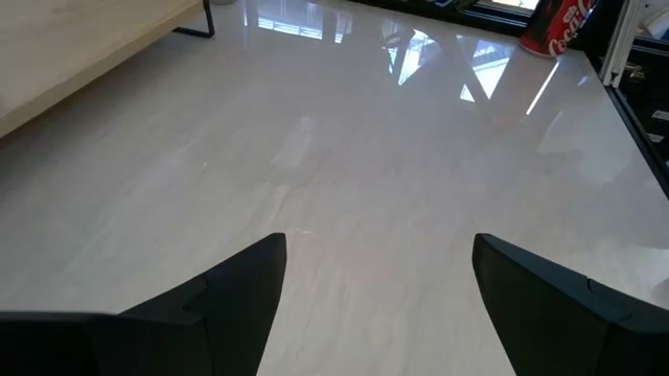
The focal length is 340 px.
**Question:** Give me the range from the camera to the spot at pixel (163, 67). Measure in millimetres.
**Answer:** The camera is 370 millimetres from the spot at pixel (163, 67).

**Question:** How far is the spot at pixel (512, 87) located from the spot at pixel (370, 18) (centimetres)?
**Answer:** Just about 24.3 centimetres.

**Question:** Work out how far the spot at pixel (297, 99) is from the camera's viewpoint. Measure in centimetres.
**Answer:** The camera is 35.6 centimetres from the spot at pixel (297, 99).

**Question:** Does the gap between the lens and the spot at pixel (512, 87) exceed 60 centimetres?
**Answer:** no

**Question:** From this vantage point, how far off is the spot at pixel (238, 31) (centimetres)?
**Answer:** Around 44.9 centimetres.

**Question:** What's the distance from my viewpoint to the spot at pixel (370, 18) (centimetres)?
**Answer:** Depth: 53.0 centimetres.

